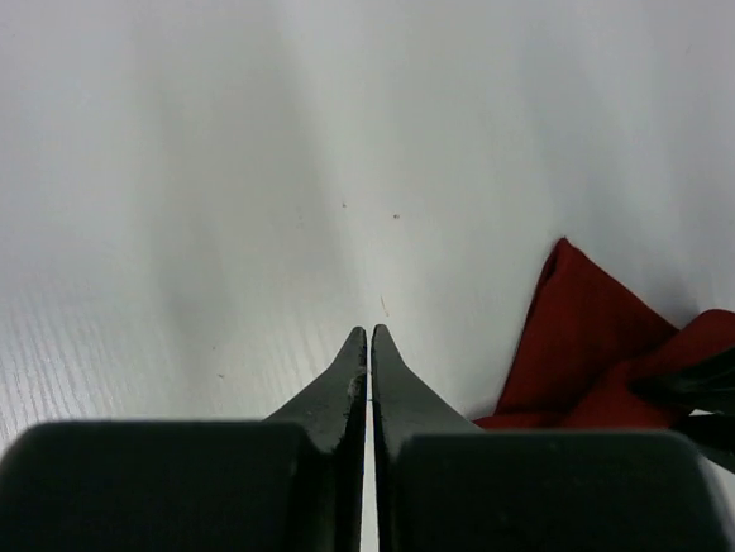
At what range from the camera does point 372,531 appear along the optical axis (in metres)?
0.097

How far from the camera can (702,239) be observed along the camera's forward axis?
369 mm

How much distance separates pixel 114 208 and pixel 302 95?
0.100 metres

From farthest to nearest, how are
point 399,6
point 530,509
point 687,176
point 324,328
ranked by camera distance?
point 687,176, point 399,6, point 324,328, point 530,509

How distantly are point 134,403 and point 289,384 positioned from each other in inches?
2.56

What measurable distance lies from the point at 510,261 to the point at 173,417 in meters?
0.196

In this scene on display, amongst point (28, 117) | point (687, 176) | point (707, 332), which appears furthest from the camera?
point (687, 176)

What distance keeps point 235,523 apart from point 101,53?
0.739 ft

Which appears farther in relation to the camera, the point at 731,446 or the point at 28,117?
the point at 731,446

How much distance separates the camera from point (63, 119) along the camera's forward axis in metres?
0.195

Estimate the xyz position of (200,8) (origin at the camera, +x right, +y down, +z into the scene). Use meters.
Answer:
(-0.074, -0.119, 0.219)

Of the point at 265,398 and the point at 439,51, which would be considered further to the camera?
the point at 439,51

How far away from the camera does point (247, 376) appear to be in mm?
222

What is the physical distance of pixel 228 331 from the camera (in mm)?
219

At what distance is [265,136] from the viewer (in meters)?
0.230

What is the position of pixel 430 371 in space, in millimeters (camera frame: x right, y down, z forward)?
(33, 51, 263)

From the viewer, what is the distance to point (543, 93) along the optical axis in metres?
0.304

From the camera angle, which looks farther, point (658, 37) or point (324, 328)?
point (658, 37)

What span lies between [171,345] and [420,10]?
8.46 inches

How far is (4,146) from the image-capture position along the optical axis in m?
0.187

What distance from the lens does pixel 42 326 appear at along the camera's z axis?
19.0cm

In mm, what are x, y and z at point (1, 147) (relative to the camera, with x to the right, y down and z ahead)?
(-138, -49, 186)

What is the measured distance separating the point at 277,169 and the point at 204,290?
6.5 centimetres
